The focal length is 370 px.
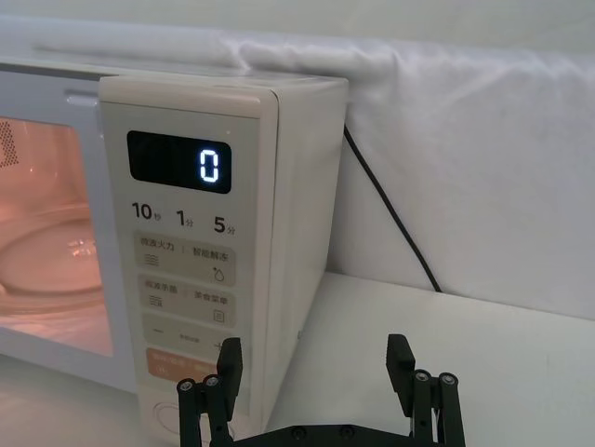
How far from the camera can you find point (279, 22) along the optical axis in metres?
0.512

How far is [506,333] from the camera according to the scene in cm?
42.3

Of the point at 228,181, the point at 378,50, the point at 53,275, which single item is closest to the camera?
the point at 228,181

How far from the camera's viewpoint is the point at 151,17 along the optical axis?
0.541 metres

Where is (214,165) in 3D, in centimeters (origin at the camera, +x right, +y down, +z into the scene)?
(-3.9, -2.9, 16.6)

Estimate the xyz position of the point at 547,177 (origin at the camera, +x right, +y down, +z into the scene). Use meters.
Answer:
(0.272, -0.057, 0.399)

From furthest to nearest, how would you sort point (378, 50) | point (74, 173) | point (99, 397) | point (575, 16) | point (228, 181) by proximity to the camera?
point (74, 173) → point (575, 16) → point (378, 50) → point (99, 397) → point (228, 181)

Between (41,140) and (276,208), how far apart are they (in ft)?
1.579

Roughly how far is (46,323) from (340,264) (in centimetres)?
34.6

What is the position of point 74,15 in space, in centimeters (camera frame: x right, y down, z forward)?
(-35.0, -33.1, 56.2)

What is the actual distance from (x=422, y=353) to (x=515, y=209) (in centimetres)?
20.0

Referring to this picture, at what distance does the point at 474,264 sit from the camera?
1.527 ft

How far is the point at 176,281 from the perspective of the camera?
0.198 m

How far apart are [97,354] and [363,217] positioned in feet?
1.088

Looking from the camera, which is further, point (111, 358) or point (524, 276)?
point (524, 276)

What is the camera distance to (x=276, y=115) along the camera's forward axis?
16.3cm

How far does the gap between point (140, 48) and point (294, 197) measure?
368mm

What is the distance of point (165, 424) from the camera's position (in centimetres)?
24.9

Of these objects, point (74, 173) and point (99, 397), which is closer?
point (99, 397)

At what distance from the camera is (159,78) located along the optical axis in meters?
0.175

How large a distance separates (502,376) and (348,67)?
14.24 inches

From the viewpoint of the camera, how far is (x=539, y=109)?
1.235 feet
